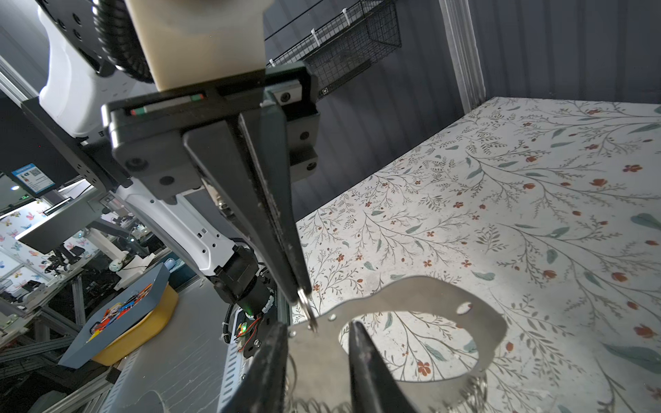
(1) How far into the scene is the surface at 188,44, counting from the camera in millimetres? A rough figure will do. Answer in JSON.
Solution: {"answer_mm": 90}
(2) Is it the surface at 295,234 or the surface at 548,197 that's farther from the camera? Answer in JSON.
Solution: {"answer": "surface at 548,197"}
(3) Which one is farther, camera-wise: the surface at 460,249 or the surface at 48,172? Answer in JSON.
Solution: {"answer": "surface at 48,172"}
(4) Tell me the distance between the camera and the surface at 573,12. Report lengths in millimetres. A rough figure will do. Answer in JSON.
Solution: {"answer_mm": 431}
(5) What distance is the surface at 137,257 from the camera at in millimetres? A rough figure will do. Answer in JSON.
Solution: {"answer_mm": 1185}
